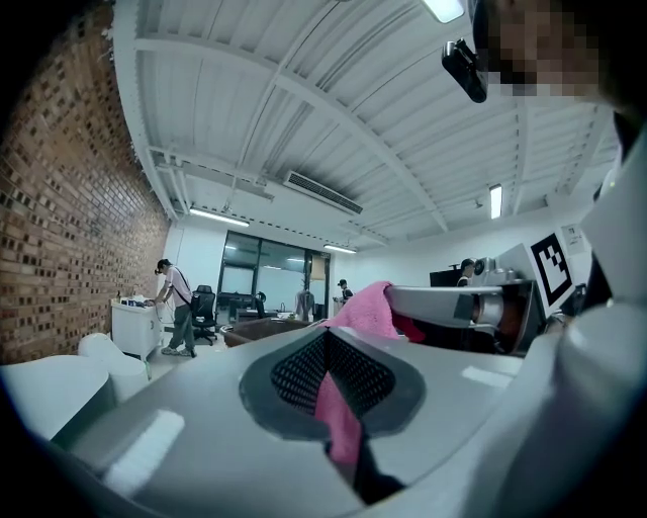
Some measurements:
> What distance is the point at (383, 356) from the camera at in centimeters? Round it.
~6 centimeters
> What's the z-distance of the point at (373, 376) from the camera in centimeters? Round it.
~6 centimeters
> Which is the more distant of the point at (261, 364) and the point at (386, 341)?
the point at (386, 341)
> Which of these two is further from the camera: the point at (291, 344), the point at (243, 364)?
the point at (291, 344)
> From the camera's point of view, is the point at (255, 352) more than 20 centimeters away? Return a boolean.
false
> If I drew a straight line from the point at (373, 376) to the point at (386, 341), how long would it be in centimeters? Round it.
~2 centimeters
